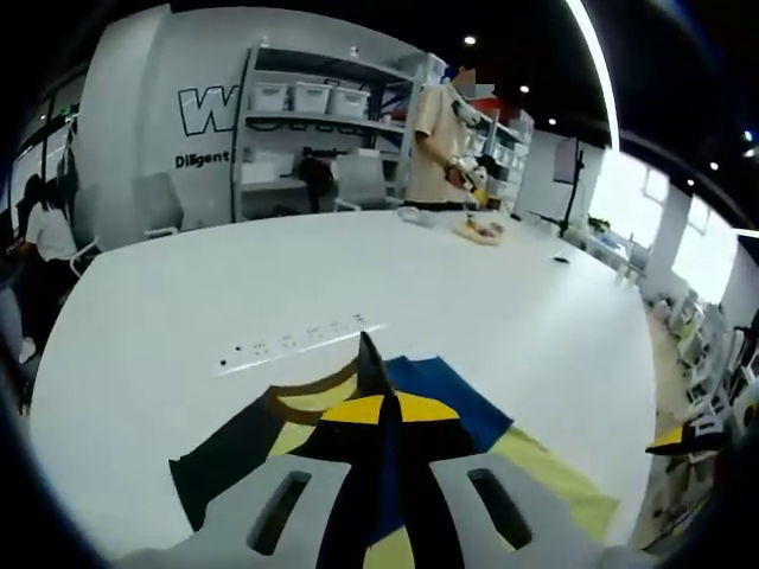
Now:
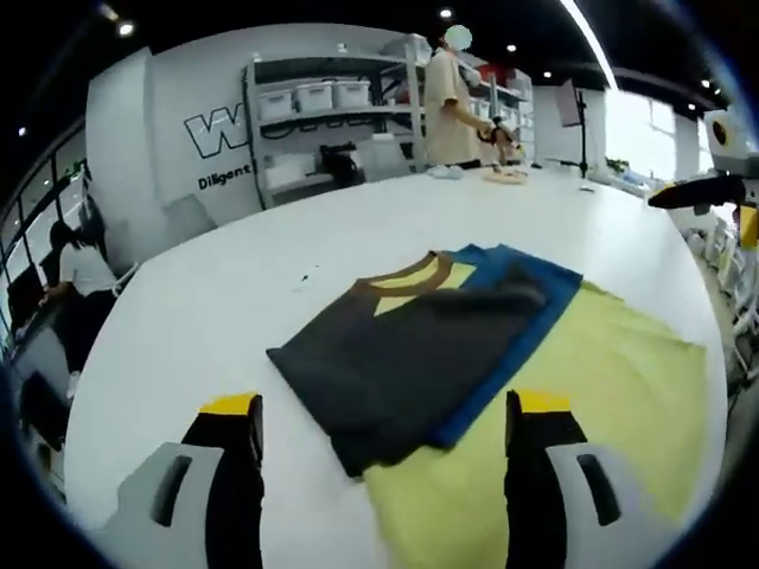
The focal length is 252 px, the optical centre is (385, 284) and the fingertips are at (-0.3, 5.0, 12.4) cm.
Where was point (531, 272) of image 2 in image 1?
[456, 411]
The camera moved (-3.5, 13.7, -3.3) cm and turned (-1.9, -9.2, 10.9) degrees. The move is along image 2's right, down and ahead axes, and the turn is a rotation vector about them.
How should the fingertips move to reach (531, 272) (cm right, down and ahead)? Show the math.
Match in image 1: (456, 411)
Lens distortion: too large to triangulate
Estimated depth ~ 28.7 cm
Right of the camera ~ 19.0 cm
Down from the camera ~ -1.6 cm
From the fingertips = (right, down, depth) - fingertips = (19.0, -1.6, 28.7) - (-0.3, 5.0, 12.4) = (19.3, -6.6, 16.3) cm
Is that point where the fingertips would close? no
